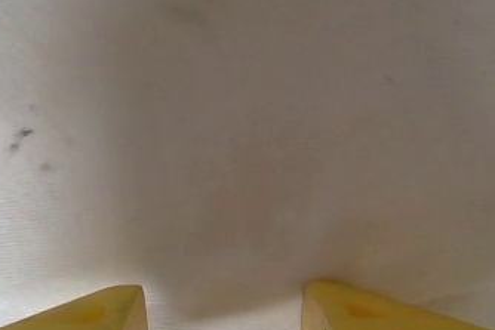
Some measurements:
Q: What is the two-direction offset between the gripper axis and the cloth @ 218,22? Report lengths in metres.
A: left by 0.001 metres, up by 0.042 metres
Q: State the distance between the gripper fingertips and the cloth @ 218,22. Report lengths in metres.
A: 0.046 metres
